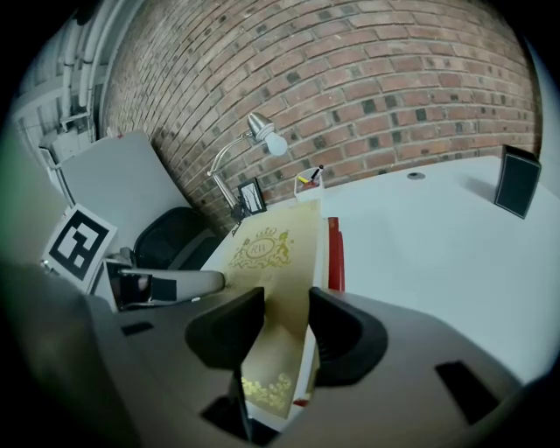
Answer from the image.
The red book located at (334, 259) is how far from the camera?
A: 17.4 cm B: 11.8 cm C: 38.0 cm D: 25.7 cm
=> A
what is distance of the cream book located at (271, 249) to the camera
A: 23.7 cm B: 13.1 cm
=> B
Camera distance of point (374, 122)?
A: 30.6 cm B: 15.5 cm
=> A
Tell me the distance from the viewpoint to point (180, 248).
A: 111.1 cm B: 54.1 cm
=> B
Compared with point (256, 260), is point (366, 127) farther from the camera?
A: Yes B: No
=> A
What is the direct line distance between the cream book located at (271, 249) and the red book located at (334, 259)?
A: 4.7 cm B: 1.1 cm C: 2.3 cm D: 9.6 cm
=> D
What's the straight distance from point (180, 248) over to point (256, 260)?
A: 63.6 cm B: 101.0 cm
=> A
